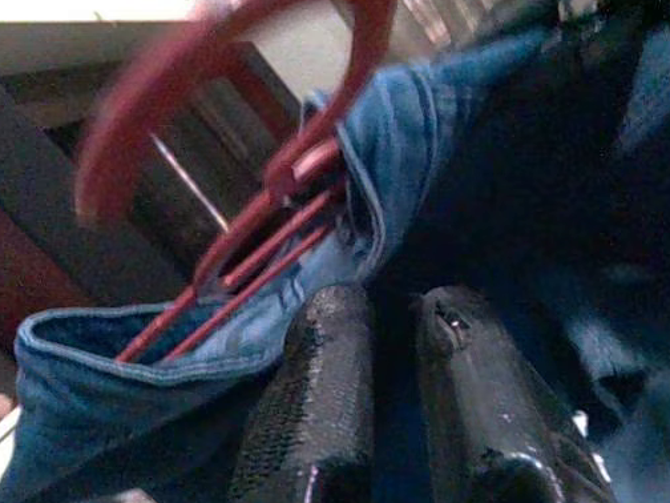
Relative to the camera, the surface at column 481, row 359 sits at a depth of 2.7 inches.
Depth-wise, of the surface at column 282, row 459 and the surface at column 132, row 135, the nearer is the surface at column 282, row 459.
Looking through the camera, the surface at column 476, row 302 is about 3.3 inches away.
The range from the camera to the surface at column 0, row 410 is 38.3 inches.
